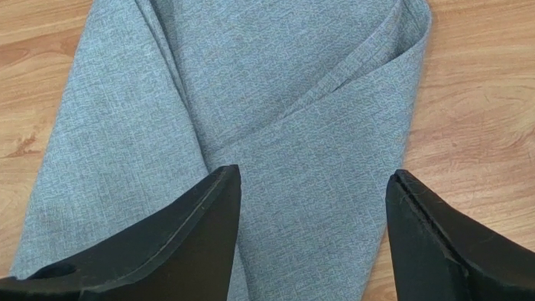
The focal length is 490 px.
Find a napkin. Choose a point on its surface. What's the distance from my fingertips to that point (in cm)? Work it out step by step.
Where the fingertips would meet: pixel (310, 181), depth ≈ 14.9 cm
Napkin: pixel (266, 46), depth ≈ 30.1 cm
Forward = object depth − fingertip depth = 30.1 − 14.9 = 15.2 cm
Right of the fingertips ≈ -2.8 cm
Down from the fingertips ≈ -6.5 cm
Distance = √(forward² + right² + down²) = √(15.2² + (-2.8)² + (-6.5)²) = 16.8 cm
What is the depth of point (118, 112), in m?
0.310
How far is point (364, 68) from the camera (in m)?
0.273
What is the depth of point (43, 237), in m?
0.297
